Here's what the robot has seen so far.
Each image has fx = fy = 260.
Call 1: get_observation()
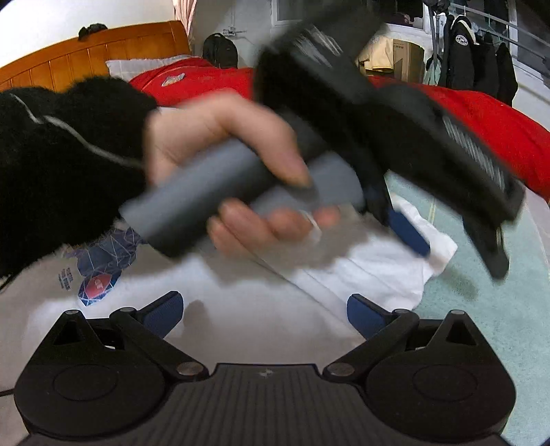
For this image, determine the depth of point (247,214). Approximately 12.1 centimetres
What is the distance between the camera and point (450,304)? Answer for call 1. Approximately 16.5 centimetres
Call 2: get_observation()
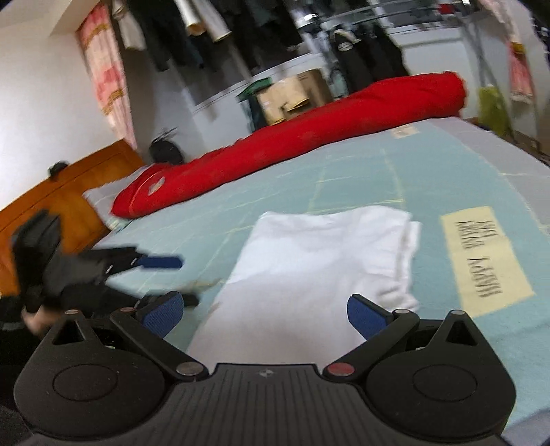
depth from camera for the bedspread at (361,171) Approximately 50.8 centimetres
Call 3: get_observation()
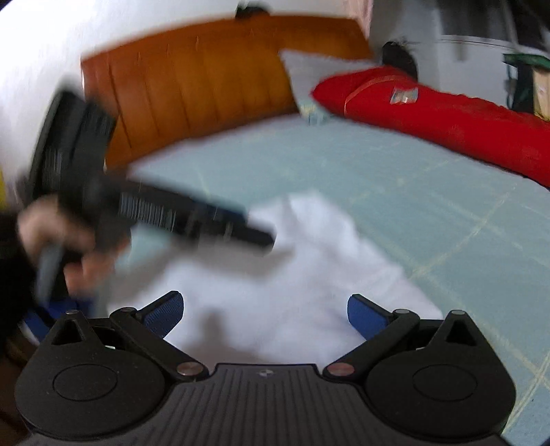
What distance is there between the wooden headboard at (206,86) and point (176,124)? Approximately 20.3 centimetres
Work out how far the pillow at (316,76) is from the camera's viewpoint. Approximately 95.4 centimetres
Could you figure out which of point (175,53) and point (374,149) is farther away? Point (175,53)
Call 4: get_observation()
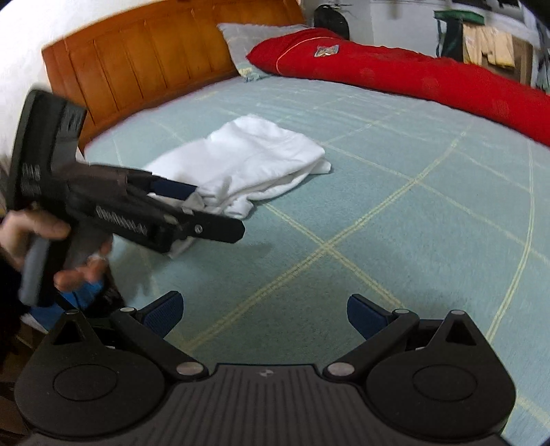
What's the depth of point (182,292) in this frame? Approximately 22.7 centimetres
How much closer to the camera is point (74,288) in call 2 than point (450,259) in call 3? 3.4 centimetres
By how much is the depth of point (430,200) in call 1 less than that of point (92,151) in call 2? 126.3 centimetres
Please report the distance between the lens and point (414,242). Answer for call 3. Approximately 26.7 centimetres
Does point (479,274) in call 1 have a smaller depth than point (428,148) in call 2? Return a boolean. True
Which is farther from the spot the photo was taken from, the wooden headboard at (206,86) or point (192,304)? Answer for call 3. The wooden headboard at (206,86)
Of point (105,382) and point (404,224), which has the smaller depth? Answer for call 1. Point (105,382)
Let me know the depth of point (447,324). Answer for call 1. Approximately 6.8 centimetres
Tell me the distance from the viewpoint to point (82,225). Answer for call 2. Approximately 131.9 centimetres
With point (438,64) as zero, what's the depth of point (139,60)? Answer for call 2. Approximately 40.2 centimetres
